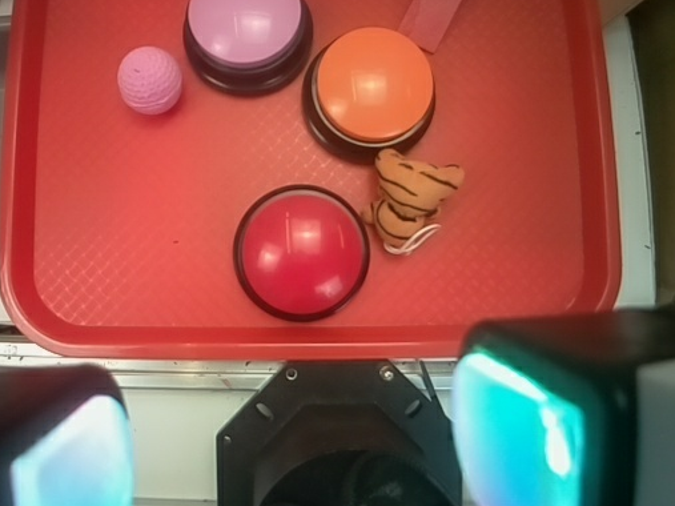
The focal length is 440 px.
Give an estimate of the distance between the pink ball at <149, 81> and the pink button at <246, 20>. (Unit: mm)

roughly 70 mm

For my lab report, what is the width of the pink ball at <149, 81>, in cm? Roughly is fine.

It's about 4 cm across.

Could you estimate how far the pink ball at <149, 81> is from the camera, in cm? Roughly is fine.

It's 26 cm away.

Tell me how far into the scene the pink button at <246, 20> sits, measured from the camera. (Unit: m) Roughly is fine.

0.26 m, roughly.

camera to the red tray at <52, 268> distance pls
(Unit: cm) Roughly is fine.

Approximately 29 cm.

